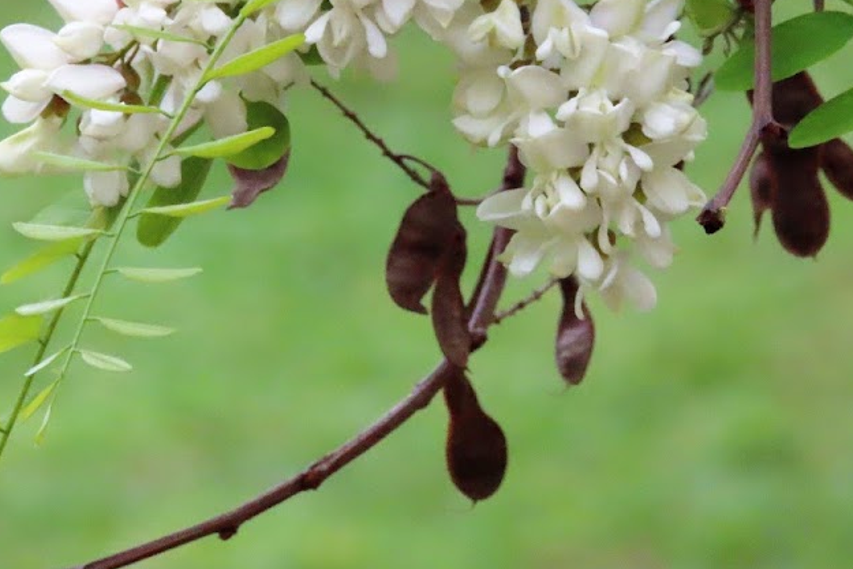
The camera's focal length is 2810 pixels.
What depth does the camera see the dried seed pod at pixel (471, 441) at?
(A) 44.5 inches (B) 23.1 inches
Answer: B
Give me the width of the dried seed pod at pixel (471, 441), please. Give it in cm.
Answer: 1.2 centimetres
